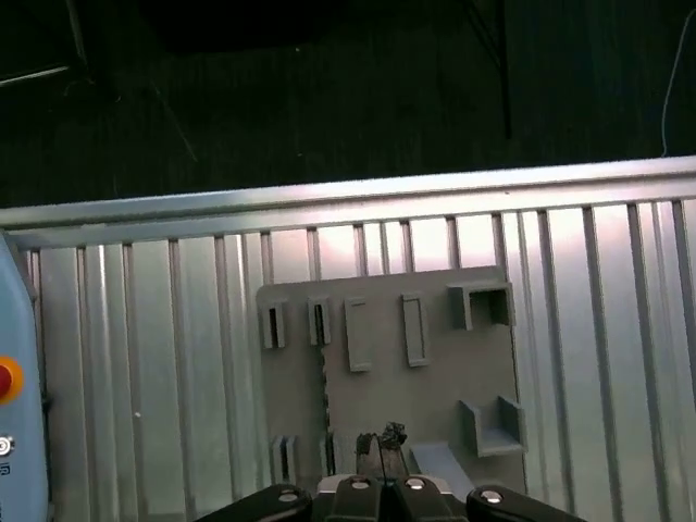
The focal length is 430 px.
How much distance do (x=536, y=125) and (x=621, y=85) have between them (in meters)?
0.274

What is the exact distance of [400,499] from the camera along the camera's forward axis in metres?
0.107

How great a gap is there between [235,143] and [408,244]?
92.8 centimetres

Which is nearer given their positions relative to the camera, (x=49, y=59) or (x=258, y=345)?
(x=258, y=345)

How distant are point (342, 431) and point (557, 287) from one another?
219 mm

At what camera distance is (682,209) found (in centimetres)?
37.2

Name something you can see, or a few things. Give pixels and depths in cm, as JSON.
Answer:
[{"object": "grey fixture plate", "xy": [436, 380], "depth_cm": 35.6}]

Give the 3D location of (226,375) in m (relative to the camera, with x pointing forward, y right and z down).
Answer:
(0.362, -0.101, 0.092)

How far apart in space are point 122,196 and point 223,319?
0.965m

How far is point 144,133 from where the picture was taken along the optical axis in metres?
1.168

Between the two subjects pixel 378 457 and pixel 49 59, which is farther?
pixel 49 59

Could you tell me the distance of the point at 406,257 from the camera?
14.53 inches

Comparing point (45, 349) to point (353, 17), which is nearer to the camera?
point (45, 349)

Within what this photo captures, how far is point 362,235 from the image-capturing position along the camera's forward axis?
1.218ft

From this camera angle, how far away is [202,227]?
1.201 feet

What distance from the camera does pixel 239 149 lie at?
1166mm

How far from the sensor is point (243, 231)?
1.206 ft

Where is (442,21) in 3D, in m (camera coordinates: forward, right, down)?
(1.199, 0.268, -0.690)
